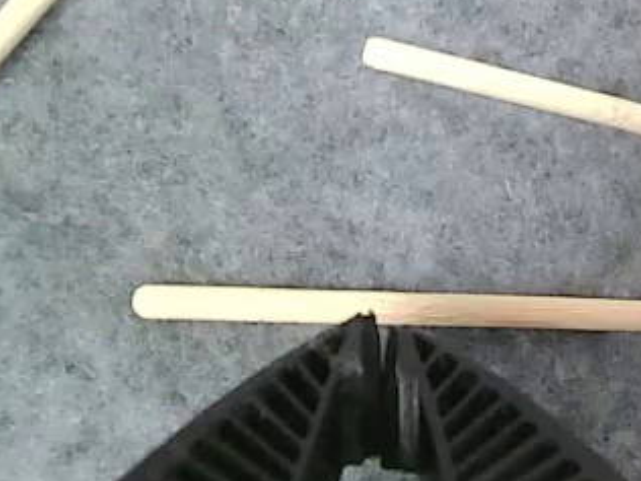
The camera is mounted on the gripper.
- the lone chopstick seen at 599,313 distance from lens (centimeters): 15.9
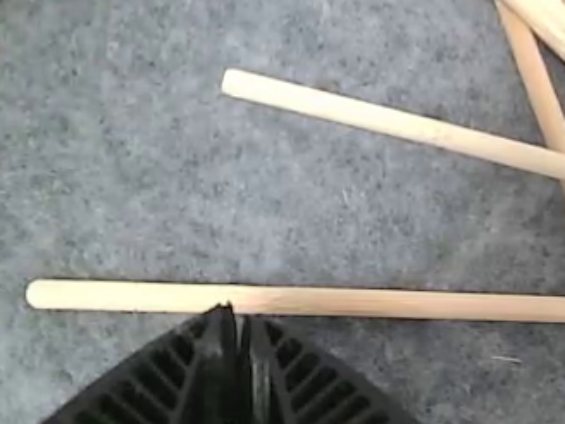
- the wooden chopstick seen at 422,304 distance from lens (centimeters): 16.3
